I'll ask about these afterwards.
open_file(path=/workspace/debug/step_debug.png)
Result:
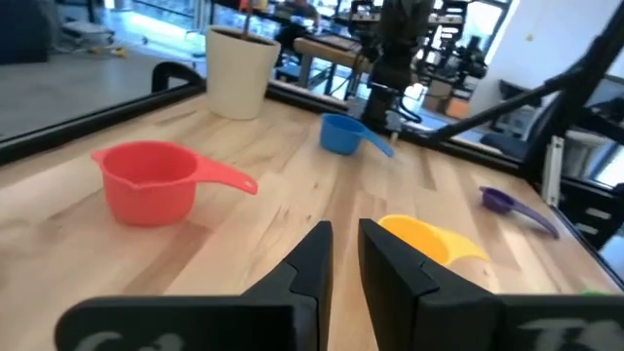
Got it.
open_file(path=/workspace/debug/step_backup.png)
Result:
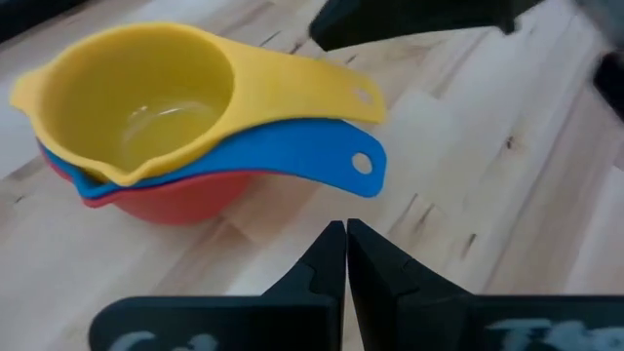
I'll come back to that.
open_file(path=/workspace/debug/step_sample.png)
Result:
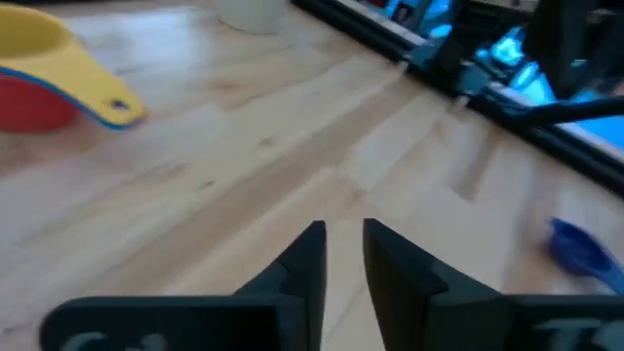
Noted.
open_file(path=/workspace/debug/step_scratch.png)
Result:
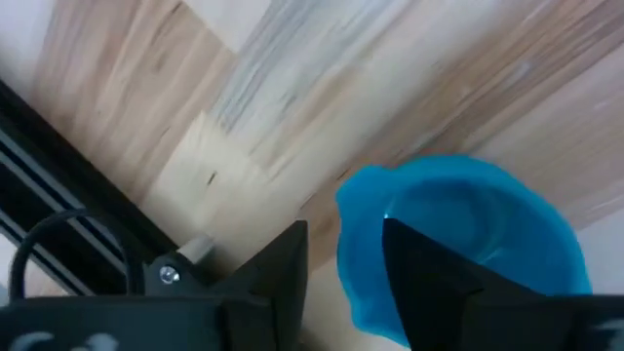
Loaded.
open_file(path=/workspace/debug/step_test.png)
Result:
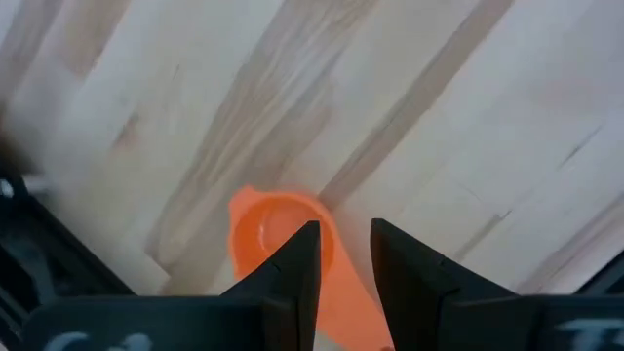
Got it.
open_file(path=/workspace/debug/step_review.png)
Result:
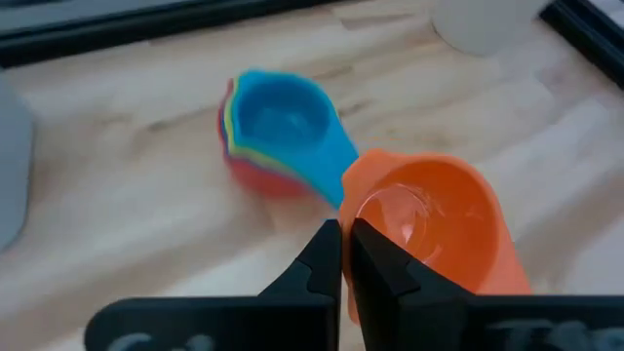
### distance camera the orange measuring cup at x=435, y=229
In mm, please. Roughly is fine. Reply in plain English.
Looks like 131 mm.

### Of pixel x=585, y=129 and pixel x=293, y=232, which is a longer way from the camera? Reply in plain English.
Looks like pixel x=585, y=129.

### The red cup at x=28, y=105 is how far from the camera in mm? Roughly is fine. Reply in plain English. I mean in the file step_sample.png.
Around 220 mm.

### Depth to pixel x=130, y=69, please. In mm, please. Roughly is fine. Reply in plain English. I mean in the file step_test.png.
It's 240 mm away.

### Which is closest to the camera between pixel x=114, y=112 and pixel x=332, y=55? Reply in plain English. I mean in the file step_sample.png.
Pretty sure it's pixel x=114, y=112.

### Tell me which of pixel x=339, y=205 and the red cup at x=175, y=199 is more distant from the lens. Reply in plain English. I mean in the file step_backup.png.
The more distant is pixel x=339, y=205.

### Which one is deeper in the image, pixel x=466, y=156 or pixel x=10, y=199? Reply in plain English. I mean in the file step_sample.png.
pixel x=466, y=156

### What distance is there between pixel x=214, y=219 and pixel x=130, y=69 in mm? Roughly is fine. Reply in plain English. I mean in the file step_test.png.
Roughly 132 mm.

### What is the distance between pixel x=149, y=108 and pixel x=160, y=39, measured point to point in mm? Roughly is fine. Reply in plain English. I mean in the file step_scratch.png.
approx 34 mm

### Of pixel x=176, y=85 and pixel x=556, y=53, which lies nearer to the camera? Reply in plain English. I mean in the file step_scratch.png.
Closer: pixel x=556, y=53

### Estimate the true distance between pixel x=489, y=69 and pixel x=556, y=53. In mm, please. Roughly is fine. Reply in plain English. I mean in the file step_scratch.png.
The distance is about 20 mm.

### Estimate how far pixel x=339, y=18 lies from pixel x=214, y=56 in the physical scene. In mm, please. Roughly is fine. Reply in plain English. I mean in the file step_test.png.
Around 92 mm, point to point.

